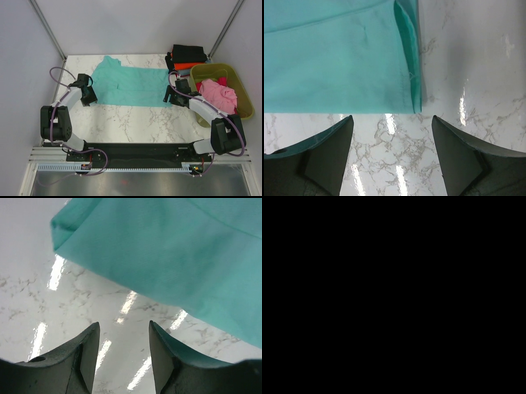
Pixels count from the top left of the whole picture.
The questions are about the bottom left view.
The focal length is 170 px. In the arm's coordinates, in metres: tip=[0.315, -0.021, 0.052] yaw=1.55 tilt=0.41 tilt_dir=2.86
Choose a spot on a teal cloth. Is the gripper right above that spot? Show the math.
Teal cloth: at (180, 251)
Going straight down, the gripper lands at: (119, 305)
Offset right in the image ≈ 0.058 m
Offset up in the image ≈ 0.055 m
Image right, in the arm's axes = (cos(yaw), sin(yaw)) = (cos(1.55), sin(1.55)) = (0.021, 1.000)
Image up, in the arm's axes = (-sin(yaw), cos(yaw)) = (-1.000, 0.021)
Move = offset right * image right + offset up * image up = 0.058 * (0.021, 1.000) + 0.055 * (-1.000, 0.021) = (-0.054, 0.059) m
New position = tip + move = (0.315, -0.021) + (-0.054, 0.059) = (0.261, 0.038) m
Length of the move = sqrt((-0.054)^2 + 0.059^2) = 0.080 m
Lined up (within 0.02 m)? 0.080 >= 0.02, so no
